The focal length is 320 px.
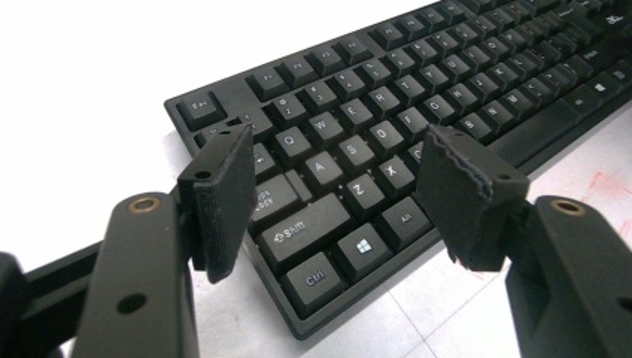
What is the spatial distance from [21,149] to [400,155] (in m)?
0.187

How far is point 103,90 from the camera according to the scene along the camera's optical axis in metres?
0.182

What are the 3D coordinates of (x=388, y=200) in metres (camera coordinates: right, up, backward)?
(0.034, -0.010, -0.148)

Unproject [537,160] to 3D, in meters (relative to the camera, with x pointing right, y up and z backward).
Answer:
(0.119, 0.010, -0.172)

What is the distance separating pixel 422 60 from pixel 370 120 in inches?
2.41

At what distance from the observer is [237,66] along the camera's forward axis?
20.4cm

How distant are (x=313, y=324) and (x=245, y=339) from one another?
0.098ft

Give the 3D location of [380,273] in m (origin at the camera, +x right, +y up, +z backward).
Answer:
(0.027, -0.039, -0.133)

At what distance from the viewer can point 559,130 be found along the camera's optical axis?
0.591 feet

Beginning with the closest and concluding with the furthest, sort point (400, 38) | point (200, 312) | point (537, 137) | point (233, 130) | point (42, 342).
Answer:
point (42, 342), point (233, 130), point (200, 312), point (537, 137), point (400, 38)

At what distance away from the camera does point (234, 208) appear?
9.0 cm

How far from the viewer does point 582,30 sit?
0.743ft

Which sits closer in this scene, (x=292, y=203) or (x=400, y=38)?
(x=292, y=203)

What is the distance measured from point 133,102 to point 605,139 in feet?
0.947

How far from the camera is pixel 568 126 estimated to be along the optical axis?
183 mm

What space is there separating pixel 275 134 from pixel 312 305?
7.7 cm

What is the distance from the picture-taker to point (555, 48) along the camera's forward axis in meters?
0.215

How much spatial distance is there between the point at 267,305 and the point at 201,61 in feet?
0.500

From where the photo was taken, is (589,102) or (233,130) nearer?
(233,130)

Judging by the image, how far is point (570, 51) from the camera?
21.4cm

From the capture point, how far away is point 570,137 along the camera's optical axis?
183mm

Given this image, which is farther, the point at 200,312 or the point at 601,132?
the point at 601,132

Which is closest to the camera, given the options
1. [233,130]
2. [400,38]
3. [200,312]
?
[233,130]
